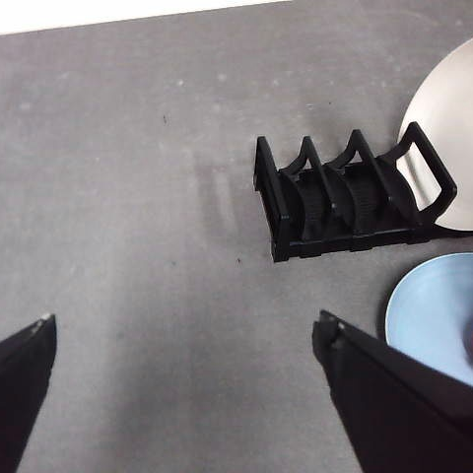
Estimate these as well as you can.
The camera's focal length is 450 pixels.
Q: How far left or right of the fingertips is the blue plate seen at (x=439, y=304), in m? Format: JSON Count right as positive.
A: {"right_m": 0.247}
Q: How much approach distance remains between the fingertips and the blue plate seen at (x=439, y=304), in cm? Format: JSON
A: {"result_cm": 27.4}
